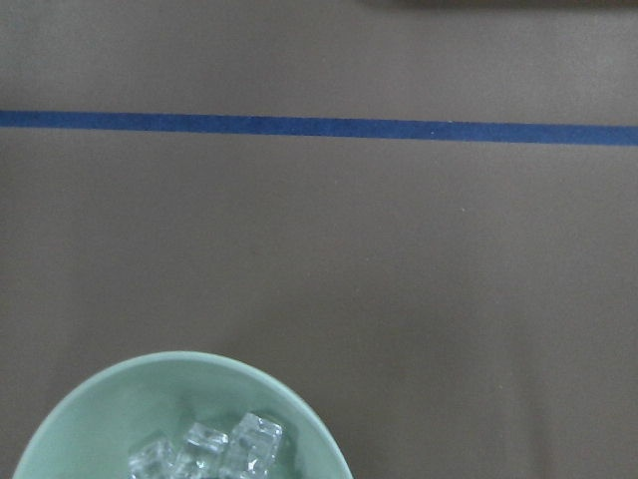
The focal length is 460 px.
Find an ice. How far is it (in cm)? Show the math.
Pixel: (255, 438)
Endpoints: (229, 443), (274, 457)
Apparent span = sqrt((274 - 229)**2 + (457 - 443)**2) = 47 px
True span ~ 2.1 cm
Depth = focal length * true span / apparent span = 460 * 2.1 / 47 = 20.6 cm
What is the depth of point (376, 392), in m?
0.22
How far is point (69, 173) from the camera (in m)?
0.25
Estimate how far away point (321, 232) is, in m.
0.23
